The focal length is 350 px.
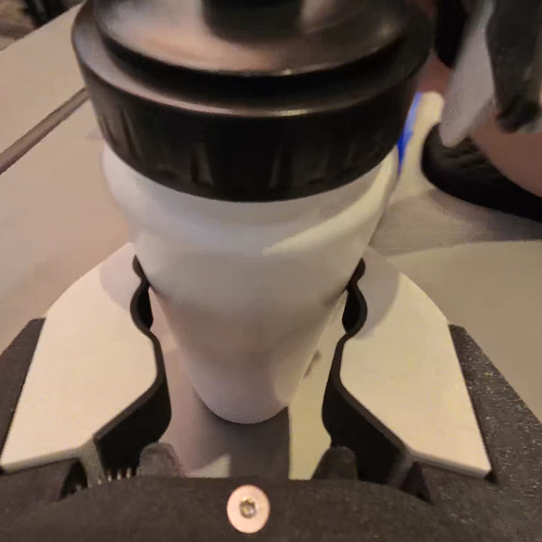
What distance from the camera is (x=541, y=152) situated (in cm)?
27.4

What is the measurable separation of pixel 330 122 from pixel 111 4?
1.63 inches

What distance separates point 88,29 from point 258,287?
2.23 inches

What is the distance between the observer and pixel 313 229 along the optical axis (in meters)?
0.068

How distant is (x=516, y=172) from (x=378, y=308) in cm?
28.0

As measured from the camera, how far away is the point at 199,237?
0.217ft

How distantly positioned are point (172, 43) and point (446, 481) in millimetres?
81

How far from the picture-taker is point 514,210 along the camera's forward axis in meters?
0.339

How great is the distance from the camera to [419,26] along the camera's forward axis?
0.059 meters

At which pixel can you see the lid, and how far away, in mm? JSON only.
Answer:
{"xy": [248, 102], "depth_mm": 48}

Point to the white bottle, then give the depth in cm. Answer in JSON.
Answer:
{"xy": [250, 277], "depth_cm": 7.4}

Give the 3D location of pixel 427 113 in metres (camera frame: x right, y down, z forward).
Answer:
(0.188, -0.192, 0.429)

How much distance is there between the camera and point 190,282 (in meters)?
0.080

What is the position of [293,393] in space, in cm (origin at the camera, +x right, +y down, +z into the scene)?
(1.0, 6.1, 17.6)

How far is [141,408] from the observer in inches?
2.61

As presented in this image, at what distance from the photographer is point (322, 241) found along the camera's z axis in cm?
7.0
